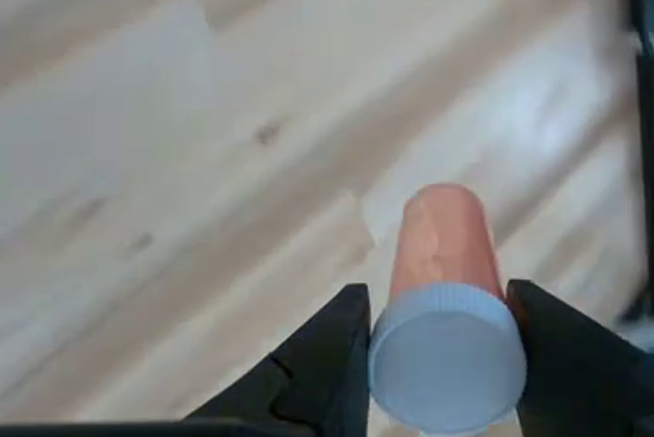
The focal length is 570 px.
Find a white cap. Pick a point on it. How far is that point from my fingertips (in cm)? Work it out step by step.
Where the fingertips would meet: at (433, 311), depth ≈ 11.0 cm
White cap: at (448, 365), depth ≈ 9.0 cm
Forward = object depth − fingertip depth = 9.0 − 11.0 = -2.0 cm
Right of the fingertips ≈ 0.1 cm
Down from the fingertips ≈ 0.5 cm
Straight-line distance = √(forward² + right² + down²) = √((-2.0)² + 0.1² + 0.5²) = 2.1 cm
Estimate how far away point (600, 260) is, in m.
0.556
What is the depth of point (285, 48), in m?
0.267
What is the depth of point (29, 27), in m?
0.199
